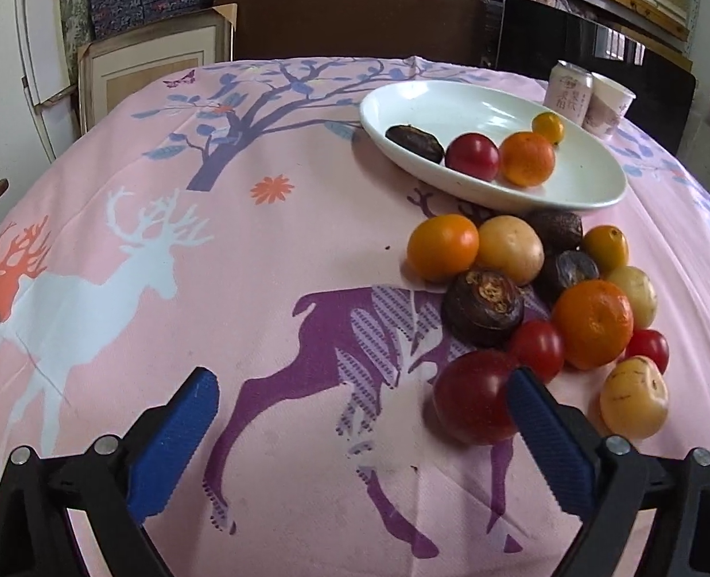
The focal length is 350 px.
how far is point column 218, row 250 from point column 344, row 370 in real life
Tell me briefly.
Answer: Somewhere around 11.1 cm.
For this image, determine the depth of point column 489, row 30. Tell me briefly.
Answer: Depth: 88.5 cm.
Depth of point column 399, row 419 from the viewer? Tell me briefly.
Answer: Point column 399, row 419 sits about 14.3 cm away.
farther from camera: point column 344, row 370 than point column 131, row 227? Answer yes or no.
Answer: no
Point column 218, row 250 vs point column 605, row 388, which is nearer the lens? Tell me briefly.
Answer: Point column 605, row 388 is the nearer one.
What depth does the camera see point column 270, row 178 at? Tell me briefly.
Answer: 25.8 cm from the camera.
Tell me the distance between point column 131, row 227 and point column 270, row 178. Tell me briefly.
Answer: roughly 11.2 cm
